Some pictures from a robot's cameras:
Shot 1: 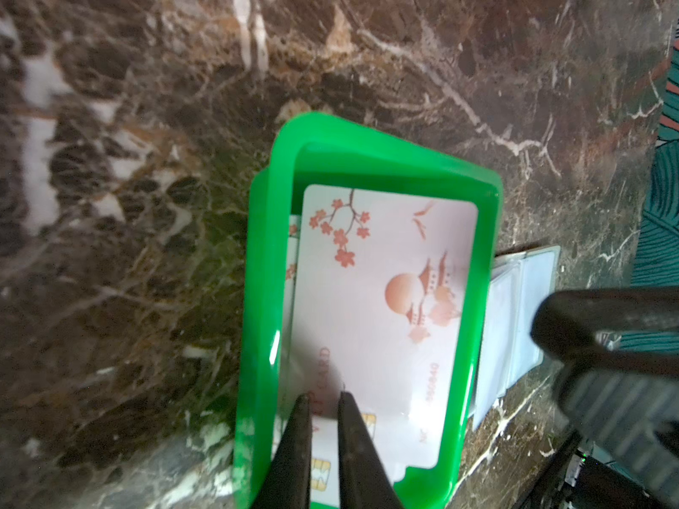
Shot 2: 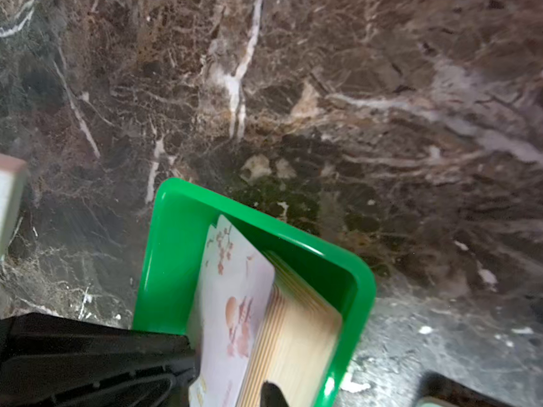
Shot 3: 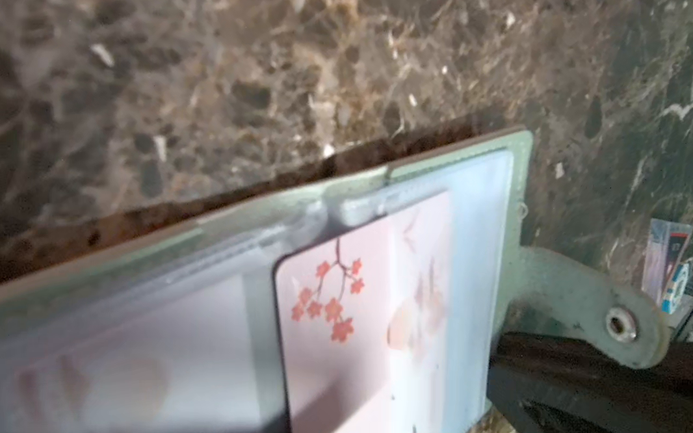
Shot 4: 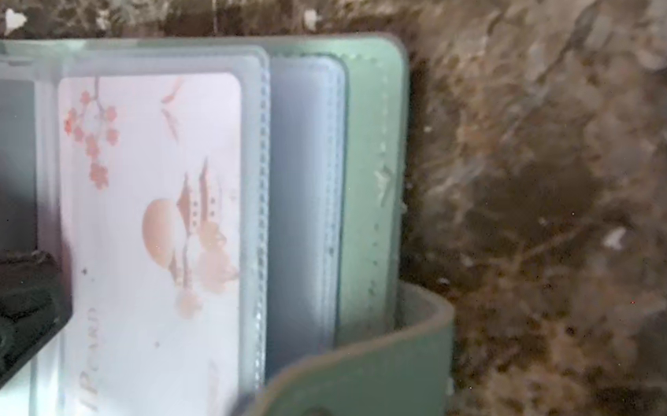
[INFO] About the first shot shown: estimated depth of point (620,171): 364 mm
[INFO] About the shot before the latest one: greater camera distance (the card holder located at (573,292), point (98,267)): the card holder located at (573,292)
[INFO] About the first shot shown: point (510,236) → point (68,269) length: 244 mm
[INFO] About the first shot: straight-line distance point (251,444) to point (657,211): 729 mm
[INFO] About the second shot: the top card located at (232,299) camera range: 131 mm
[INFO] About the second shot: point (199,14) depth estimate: 172 mm
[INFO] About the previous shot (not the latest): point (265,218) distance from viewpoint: 81 mm
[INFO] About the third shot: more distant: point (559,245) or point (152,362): point (559,245)
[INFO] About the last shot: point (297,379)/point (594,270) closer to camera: point (297,379)
